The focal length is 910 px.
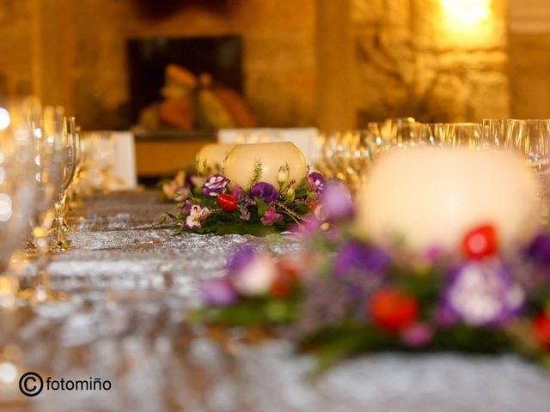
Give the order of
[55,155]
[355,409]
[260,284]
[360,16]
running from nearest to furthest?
1. [355,409]
2. [260,284]
3. [55,155]
4. [360,16]

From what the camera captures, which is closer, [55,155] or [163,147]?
[55,155]

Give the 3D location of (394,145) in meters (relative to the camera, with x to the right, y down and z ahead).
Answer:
(0.24, -0.12, 1.85)

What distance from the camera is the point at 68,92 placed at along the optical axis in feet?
19.9

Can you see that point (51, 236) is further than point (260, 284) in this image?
Yes

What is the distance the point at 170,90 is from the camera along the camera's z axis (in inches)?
243

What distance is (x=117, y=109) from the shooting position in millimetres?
6199

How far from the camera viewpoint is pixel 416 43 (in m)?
5.80

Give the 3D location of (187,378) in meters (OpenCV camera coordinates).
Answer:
(-0.05, 0.10, 0.54)

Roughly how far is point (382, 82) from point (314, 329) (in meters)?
5.37

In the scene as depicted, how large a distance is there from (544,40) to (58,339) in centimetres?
626

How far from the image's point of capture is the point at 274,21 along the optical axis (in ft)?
20.1

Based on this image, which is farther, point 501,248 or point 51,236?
point 51,236

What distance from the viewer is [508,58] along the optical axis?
5.94 m

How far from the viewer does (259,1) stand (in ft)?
20.1

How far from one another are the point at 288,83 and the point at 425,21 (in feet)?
3.26

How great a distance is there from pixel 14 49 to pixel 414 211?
18.6 ft

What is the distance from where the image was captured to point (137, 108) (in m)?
6.19

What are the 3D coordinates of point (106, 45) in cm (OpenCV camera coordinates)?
(-115, -110, 623)

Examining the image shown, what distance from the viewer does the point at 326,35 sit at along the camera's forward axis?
5.75 metres

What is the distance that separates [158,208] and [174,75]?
4.40 meters

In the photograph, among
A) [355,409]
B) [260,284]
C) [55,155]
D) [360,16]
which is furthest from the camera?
[360,16]

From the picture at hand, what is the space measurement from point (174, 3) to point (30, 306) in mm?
5674
